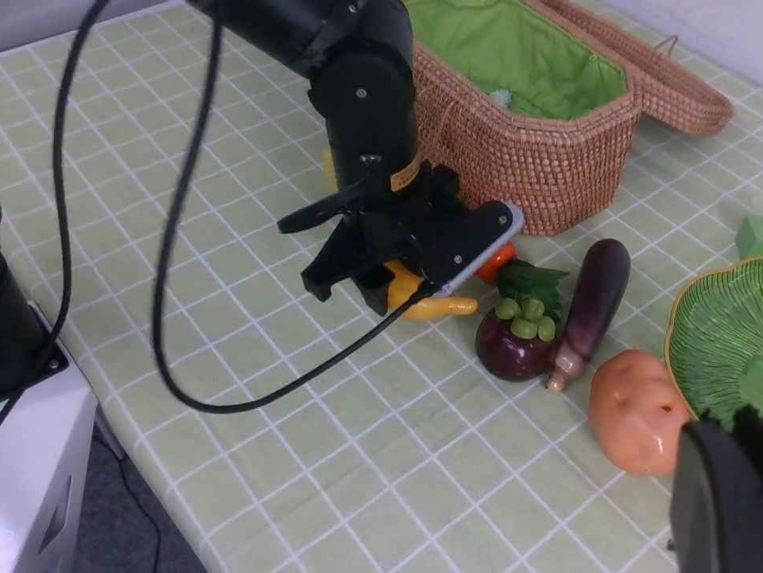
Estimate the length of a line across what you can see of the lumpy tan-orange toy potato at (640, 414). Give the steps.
True span ≈ 6.6 cm
Endpoints: (598, 439), (679, 393)
Span in pixels = √((679 - 598)² + (439 - 393)²) = 93 px
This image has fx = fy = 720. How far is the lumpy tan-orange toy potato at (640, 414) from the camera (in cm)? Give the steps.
Distance from the camera = focal length × true span / span in pixels = 720 × 6.6 / 93 = 51.1 cm
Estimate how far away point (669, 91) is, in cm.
70.7
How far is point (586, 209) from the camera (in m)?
0.700
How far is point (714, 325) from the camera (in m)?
0.618
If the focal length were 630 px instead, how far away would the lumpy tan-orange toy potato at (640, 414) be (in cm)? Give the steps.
Distance from the camera = focal length × true span / span in pixels = 630 × 6.6 / 93 = 44.7 cm
